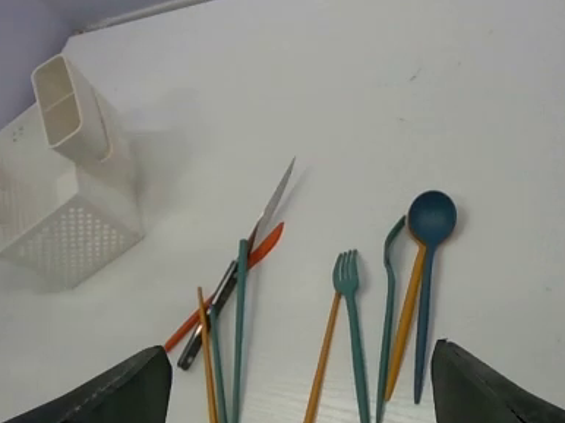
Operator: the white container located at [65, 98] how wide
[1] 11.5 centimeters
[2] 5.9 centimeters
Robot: [2] 5.9 centimeters
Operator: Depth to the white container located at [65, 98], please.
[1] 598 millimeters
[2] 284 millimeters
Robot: [1] 598 millimeters
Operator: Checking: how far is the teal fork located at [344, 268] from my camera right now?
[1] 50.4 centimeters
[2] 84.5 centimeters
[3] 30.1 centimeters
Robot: [1] 50.4 centimeters
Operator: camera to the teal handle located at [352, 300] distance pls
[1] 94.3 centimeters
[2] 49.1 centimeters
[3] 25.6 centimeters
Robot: [2] 49.1 centimeters
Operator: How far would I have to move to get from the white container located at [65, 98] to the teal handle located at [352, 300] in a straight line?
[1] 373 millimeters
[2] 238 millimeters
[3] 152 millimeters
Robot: [1] 373 millimeters
